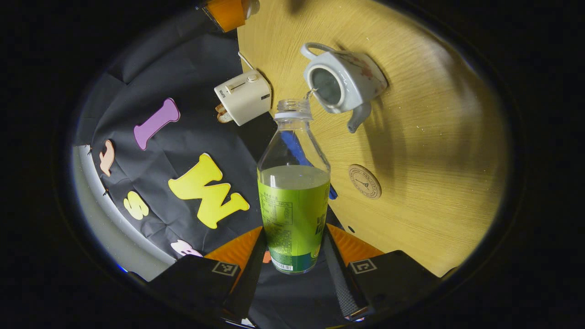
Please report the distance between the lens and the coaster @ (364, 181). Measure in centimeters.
27.9 cm
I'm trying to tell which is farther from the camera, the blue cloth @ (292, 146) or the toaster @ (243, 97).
the toaster
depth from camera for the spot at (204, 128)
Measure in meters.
0.547 m
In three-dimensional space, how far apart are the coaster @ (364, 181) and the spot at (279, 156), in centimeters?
24.2 cm
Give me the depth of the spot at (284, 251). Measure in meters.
0.108 m
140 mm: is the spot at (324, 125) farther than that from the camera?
yes
